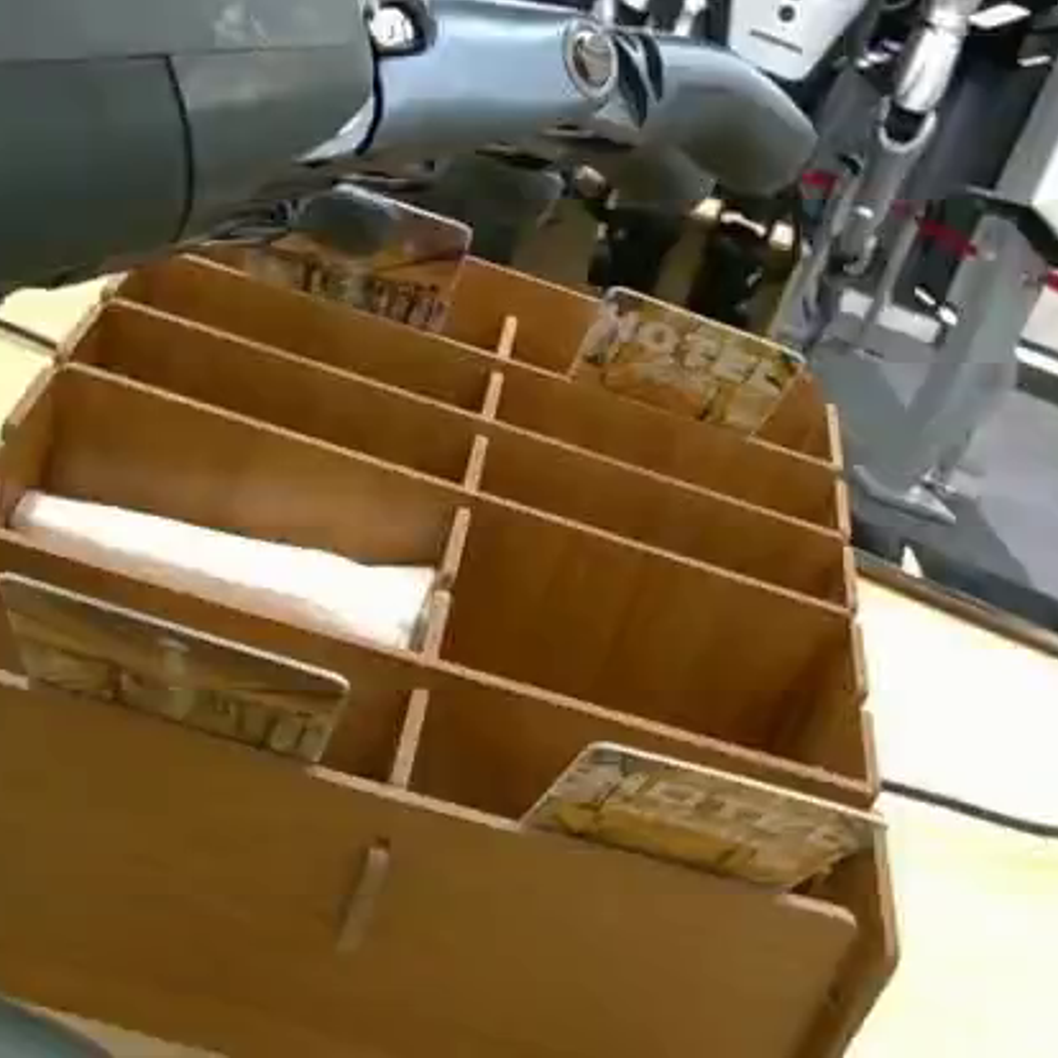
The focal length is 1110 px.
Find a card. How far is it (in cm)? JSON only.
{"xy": [113, 655], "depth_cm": 17.8}
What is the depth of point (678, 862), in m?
0.215
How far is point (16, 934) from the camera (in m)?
0.216
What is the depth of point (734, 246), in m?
2.125
